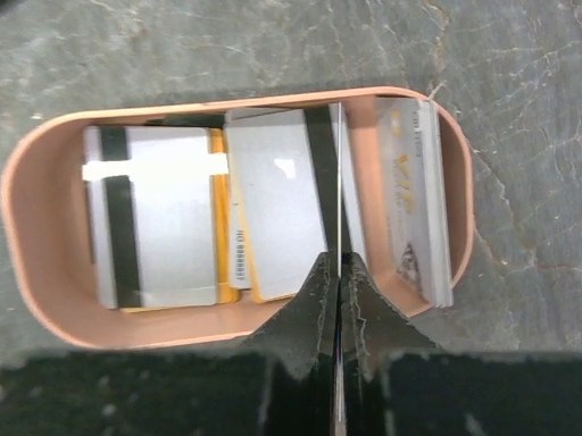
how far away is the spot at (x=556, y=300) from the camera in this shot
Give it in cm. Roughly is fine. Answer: 26 cm
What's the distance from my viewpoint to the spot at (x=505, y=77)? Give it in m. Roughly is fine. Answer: 0.23 m
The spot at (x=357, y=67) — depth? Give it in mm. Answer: 233 mm
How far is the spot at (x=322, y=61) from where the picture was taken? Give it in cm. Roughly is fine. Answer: 23 cm
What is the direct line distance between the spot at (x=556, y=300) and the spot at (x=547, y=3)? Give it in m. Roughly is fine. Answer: 0.16 m
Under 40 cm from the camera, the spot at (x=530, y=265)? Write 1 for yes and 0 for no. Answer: 1
